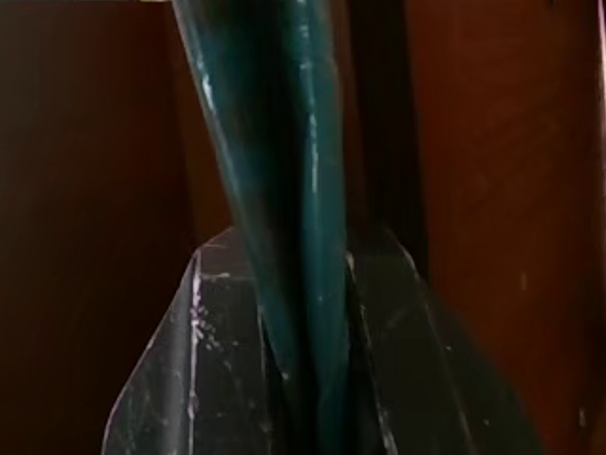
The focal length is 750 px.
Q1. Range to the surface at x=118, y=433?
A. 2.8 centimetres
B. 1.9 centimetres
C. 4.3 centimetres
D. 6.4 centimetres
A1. D. 6.4 centimetres

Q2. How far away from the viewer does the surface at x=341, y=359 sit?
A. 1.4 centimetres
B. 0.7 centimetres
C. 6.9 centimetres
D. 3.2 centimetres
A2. C. 6.9 centimetres

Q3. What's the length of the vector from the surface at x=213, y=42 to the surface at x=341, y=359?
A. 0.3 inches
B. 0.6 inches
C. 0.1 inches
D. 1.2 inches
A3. D. 1.2 inches

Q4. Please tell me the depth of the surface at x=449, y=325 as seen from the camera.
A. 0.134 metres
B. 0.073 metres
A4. B. 0.073 metres

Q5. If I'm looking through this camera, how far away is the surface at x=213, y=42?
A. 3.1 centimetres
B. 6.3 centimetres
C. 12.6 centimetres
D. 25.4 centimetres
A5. B. 6.3 centimetres

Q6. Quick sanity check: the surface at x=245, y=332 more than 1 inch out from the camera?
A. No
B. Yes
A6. B. Yes

